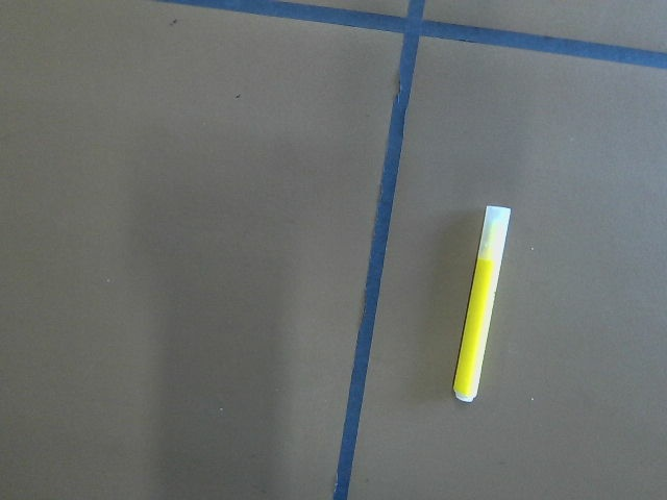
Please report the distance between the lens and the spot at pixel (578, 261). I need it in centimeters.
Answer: about 33 centimeters
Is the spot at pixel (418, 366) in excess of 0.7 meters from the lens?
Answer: nope
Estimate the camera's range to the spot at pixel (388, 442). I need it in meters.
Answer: about 0.34 meters
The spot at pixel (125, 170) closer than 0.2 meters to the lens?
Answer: nope
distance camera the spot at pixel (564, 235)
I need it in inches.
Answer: about 13 inches
